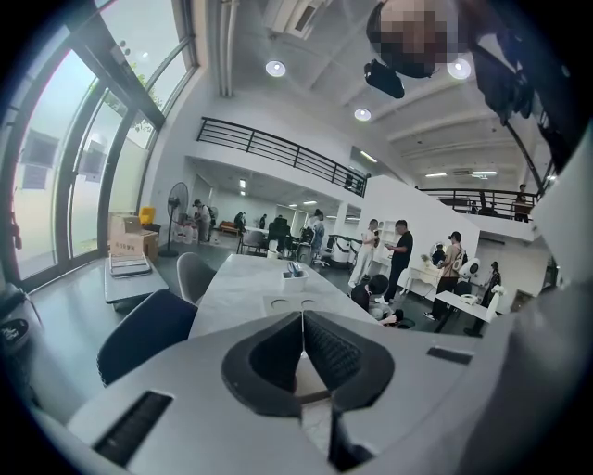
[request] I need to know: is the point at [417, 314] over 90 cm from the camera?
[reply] yes
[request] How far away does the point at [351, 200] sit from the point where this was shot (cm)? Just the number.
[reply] 481.7
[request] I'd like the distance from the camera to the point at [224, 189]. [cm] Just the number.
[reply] 610.4
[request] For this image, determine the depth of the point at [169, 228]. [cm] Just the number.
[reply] 209.1
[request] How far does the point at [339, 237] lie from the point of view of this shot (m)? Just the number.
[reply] 4.087
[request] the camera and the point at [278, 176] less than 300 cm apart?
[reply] no
